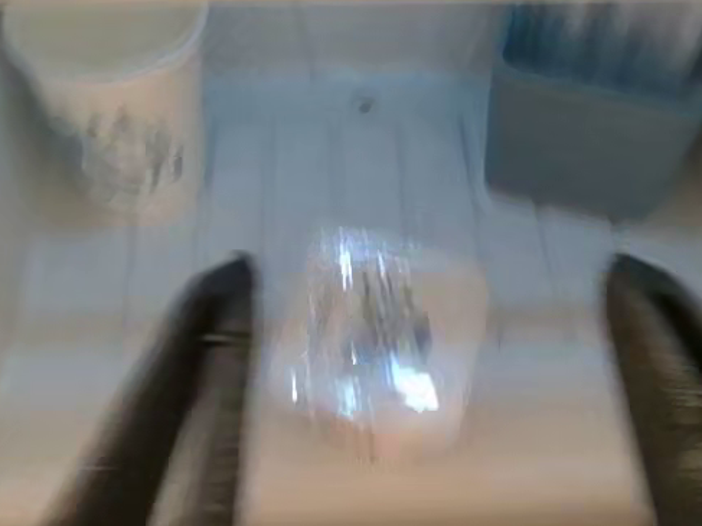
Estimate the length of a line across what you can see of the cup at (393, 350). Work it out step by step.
Actual size ≈ 5.9 cm
Opposite edges: (299, 327), (473, 370)
Size in the image = √((473 - 299)² + (370 - 327)²) = 179 px
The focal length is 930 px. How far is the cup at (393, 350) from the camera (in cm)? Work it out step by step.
Distance = focal length × actual size / size in the image = 930 × 5.9 / 179 = 30.7 cm
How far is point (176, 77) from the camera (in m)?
0.345
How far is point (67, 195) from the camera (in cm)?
40.0
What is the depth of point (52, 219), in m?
0.396
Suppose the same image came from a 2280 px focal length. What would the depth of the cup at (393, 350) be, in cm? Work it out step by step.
Distance = focal length × actual size / size in the image = 2280 × 5.9 / 179 = 75.2 cm
